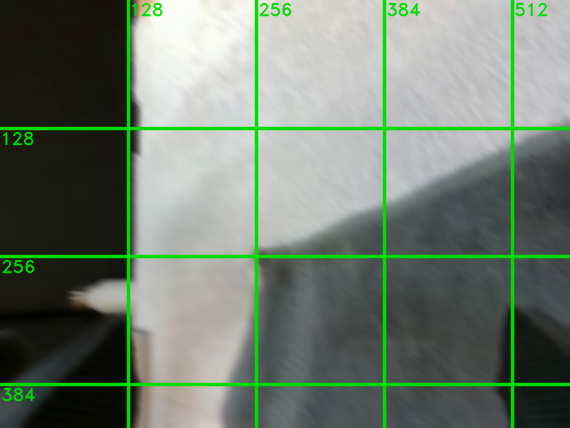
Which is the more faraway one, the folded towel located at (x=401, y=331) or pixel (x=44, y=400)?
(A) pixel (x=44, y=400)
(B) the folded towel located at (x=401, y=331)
B
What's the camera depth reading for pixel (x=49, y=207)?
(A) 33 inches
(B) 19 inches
A
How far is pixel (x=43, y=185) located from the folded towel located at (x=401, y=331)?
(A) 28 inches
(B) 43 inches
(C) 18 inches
A
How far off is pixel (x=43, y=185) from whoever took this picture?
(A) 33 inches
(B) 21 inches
A
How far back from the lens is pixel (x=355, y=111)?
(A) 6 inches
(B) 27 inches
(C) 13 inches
C
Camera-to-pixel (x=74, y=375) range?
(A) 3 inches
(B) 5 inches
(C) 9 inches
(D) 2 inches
A
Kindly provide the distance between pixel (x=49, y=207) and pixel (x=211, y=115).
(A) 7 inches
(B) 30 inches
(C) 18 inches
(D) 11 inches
C
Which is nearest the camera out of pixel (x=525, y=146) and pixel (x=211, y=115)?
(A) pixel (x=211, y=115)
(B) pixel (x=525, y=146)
B
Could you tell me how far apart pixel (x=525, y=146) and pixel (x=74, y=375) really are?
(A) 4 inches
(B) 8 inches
B
